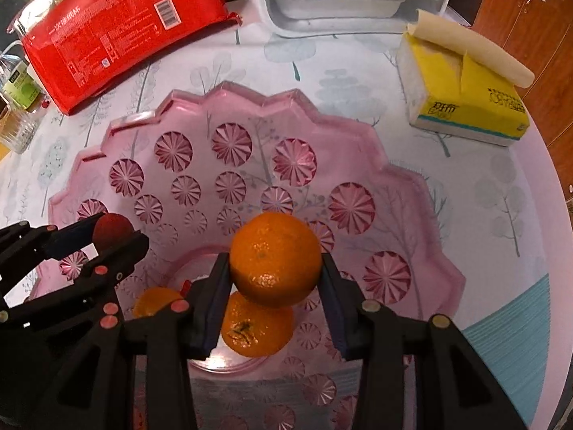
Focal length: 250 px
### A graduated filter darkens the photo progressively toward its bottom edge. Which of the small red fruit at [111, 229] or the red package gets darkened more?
the small red fruit

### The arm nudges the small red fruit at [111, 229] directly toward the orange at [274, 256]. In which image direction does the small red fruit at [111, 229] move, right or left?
right

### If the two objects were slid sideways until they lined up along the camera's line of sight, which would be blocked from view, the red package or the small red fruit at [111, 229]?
the red package

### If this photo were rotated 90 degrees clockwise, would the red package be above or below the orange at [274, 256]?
above

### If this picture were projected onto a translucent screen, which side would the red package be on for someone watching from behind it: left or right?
right

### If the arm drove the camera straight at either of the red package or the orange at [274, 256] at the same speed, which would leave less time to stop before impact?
the orange

